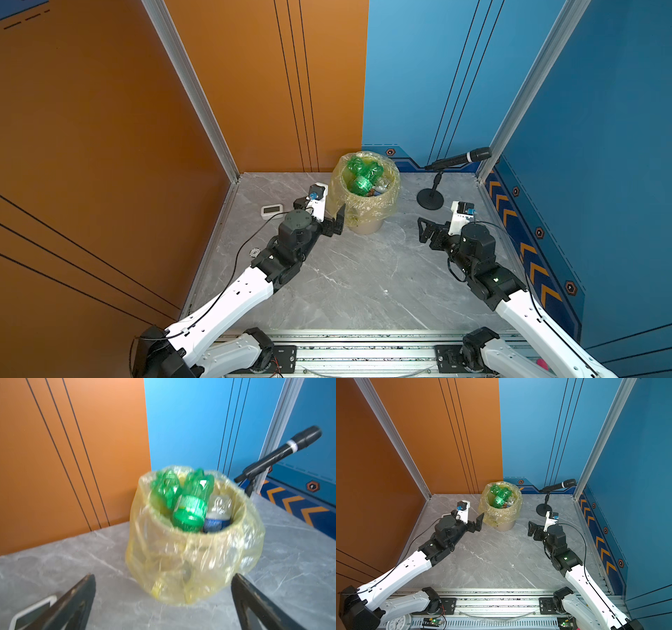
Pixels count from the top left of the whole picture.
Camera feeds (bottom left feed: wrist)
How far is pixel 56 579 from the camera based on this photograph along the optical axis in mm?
410

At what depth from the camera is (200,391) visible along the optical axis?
0.468m

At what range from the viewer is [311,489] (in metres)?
0.599

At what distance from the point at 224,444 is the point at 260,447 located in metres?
0.235

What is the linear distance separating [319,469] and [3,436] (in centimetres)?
102.6

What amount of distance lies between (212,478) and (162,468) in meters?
0.301

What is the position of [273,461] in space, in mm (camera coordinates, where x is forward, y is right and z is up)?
(437, 319, 120)

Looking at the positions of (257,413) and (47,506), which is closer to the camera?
(47,506)

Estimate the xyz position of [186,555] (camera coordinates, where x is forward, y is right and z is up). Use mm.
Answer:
(193, 25, -66)

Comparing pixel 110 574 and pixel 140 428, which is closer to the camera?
pixel 110 574

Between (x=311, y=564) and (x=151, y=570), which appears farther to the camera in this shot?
(x=311, y=564)

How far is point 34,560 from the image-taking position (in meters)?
0.460

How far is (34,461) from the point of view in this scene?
39.1 centimetres

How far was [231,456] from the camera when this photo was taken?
663 millimetres

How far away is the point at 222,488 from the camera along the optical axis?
327 millimetres

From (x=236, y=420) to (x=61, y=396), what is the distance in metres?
0.599

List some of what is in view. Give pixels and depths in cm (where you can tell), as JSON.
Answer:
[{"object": "clear bottle", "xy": [220, 504]}, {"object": "bin", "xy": [185, 563], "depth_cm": 19.4}]

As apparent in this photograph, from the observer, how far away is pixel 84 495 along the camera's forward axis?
1.613 ft
